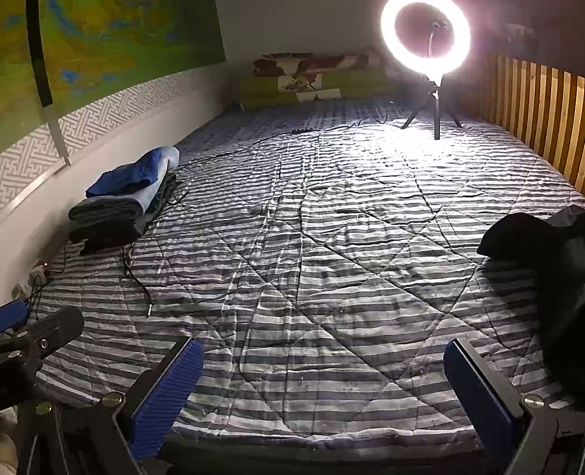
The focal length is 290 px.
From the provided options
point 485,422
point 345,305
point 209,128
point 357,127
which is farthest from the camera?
point 209,128

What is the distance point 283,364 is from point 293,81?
146.3 centimetres

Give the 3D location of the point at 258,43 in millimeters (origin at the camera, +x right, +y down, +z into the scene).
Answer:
(-241, -1204, 1479)

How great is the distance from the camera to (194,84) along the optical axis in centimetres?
126.6

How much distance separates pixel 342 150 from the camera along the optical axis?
2.282ft

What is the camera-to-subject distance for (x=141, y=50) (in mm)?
856

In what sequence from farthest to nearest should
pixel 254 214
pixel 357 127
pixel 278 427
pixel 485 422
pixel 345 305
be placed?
pixel 357 127
pixel 254 214
pixel 345 305
pixel 278 427
pixel 485 422

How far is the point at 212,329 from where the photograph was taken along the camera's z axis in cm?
32.3

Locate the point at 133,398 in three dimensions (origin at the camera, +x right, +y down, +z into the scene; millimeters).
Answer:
(-50, 47, 67)

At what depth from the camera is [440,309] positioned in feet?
0.904

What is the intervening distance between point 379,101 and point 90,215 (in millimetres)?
1191

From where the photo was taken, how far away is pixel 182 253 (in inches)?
18.30

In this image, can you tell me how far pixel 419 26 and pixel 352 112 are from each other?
493 mm

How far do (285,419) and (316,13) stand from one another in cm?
184.5

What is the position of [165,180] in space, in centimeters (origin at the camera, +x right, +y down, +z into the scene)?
(-30.7, -13.9, 63.6)

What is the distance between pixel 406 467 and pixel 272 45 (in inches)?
75.27

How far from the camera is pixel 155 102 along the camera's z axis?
1.029 meters

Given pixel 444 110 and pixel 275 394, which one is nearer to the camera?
pixel 275 394

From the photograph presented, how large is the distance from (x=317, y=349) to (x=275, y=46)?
177.1 cm

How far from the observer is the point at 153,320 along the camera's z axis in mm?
354

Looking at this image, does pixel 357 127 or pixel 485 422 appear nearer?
pixel 485 422

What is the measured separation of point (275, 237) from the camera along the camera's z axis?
44.0 cm

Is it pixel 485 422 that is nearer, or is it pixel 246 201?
pixel 485 422
